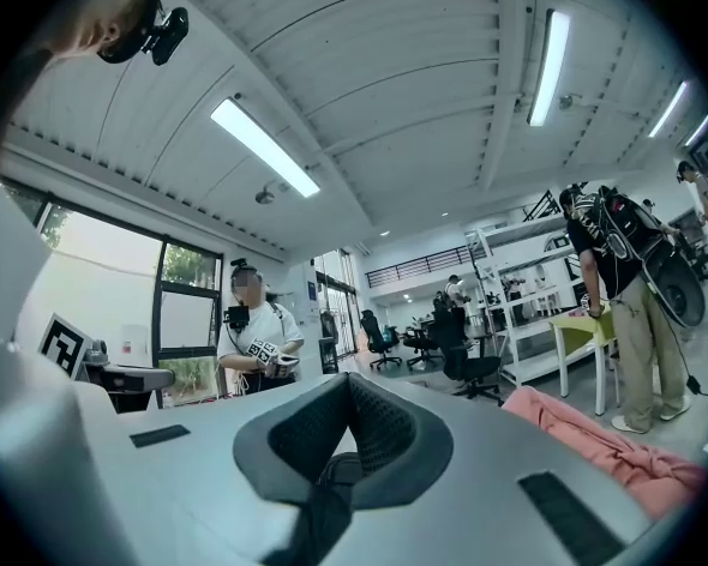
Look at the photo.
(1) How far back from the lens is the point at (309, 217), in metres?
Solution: It's about 2.67 m away.
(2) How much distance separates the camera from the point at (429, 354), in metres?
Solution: Around 2.79 m.
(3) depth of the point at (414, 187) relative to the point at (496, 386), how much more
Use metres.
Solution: Roughly 0.79 m.
